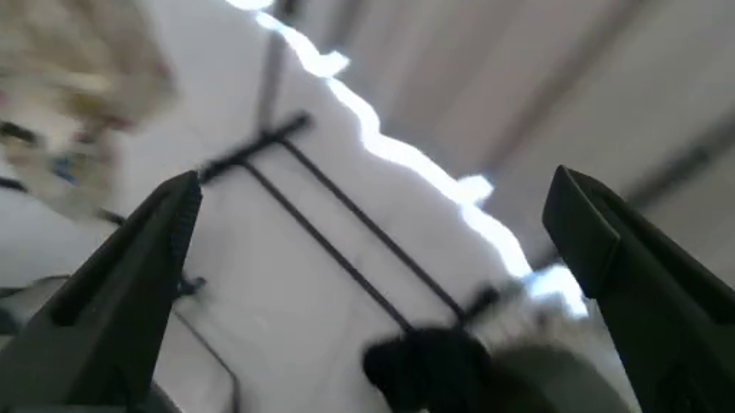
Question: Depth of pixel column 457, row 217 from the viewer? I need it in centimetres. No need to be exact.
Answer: 137cm

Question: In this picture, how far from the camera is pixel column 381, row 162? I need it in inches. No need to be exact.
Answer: 55in

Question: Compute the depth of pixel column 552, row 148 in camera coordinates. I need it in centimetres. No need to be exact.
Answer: 114cm

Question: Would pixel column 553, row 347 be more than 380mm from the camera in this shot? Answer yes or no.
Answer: yes

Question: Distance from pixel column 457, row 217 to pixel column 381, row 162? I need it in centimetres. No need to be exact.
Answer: 27cm

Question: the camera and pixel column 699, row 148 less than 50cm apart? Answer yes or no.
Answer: no

